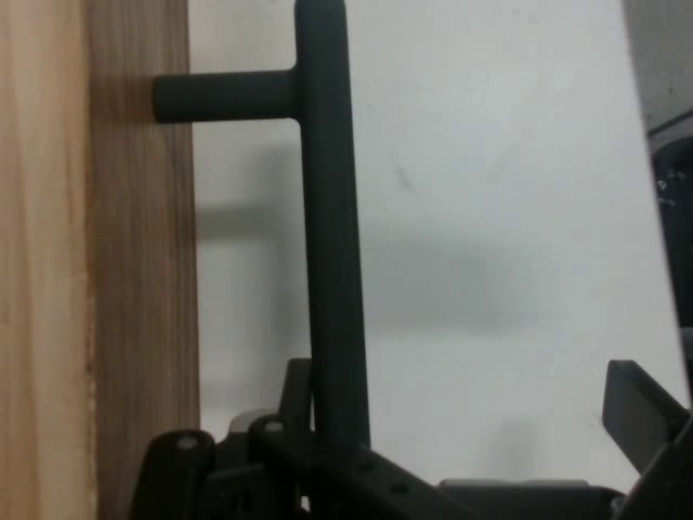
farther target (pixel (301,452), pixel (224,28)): Pixel (224,28)
